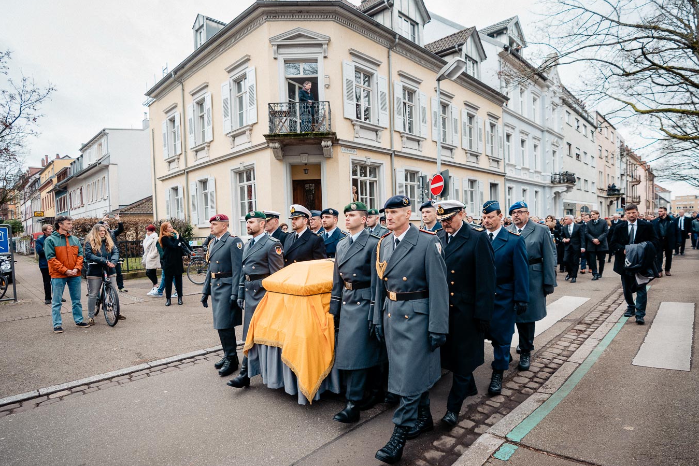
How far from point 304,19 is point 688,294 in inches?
558

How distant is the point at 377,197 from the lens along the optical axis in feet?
53.4

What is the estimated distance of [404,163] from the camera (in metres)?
17.3

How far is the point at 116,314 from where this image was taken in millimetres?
7598

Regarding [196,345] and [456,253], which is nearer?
[456,253]

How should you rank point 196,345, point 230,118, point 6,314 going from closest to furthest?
1. point 196,345
2. point 6,314
3. point 230,118

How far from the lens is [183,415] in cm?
401

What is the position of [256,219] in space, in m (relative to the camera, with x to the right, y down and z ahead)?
(-1.15, -0.17, 5.01)

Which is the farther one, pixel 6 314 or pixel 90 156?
pixel 90 156

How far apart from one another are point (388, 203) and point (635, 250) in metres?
5.70

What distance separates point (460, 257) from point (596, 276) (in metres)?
11.1

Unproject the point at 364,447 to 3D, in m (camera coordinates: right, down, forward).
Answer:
(0.13, 1.80, 3.31)

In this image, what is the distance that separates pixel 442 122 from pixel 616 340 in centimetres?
1624

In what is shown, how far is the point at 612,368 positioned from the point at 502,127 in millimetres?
22791

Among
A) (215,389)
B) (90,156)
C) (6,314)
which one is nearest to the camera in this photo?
(215,389)

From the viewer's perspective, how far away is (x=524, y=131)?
27677mm

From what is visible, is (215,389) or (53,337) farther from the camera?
(53,337)

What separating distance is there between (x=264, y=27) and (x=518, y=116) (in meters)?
18.9

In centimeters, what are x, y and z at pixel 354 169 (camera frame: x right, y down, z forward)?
(20, -246, 1552)

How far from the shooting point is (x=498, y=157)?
80.0ft

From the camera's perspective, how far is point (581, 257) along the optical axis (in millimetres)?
13550

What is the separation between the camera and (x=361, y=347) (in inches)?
148

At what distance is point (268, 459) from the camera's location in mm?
3191
